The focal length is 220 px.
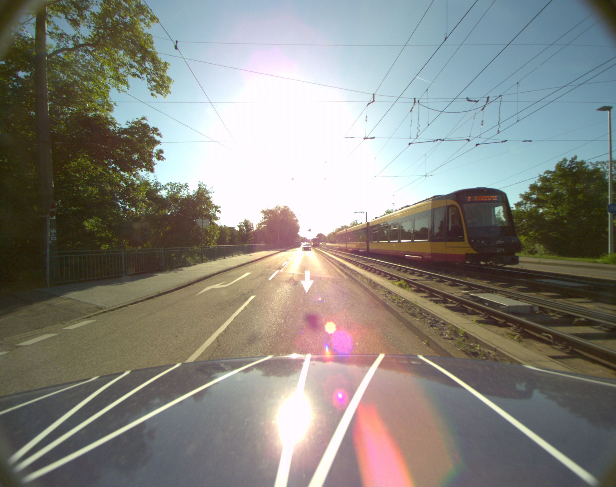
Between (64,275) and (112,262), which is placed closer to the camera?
(64,275)

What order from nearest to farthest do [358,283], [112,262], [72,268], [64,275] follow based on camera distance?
[358,283] < [64,275] < [72,268] < [112,262]

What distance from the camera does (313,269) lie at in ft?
44.0

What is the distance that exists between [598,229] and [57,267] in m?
34.7

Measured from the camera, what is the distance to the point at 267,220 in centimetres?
7044

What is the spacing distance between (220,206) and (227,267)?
8.90 metres

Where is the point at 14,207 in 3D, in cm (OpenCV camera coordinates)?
(-1154, -150, 845)

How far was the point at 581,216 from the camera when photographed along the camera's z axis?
18.6 m

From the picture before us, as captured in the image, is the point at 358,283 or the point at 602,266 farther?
the point at 602,266

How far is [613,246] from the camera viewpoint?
15.7 m

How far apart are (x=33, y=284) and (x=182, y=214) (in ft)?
28.3

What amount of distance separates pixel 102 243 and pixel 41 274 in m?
4.28

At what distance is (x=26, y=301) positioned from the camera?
6701 millimetres

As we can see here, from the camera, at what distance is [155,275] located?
37.5 feet

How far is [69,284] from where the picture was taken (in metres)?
8.47

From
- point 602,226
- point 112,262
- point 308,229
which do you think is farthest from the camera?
point 308,229

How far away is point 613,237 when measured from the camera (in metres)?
16.1

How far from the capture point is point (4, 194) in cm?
809

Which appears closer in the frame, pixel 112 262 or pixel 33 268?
pixel 33 268

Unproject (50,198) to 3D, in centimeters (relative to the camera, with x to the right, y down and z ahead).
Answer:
(-1064, -196, 889)

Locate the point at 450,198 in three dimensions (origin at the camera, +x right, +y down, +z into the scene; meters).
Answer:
(5.91, -1.96, 9.03)

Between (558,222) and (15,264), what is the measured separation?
3627cm

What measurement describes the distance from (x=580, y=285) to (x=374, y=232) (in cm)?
1291
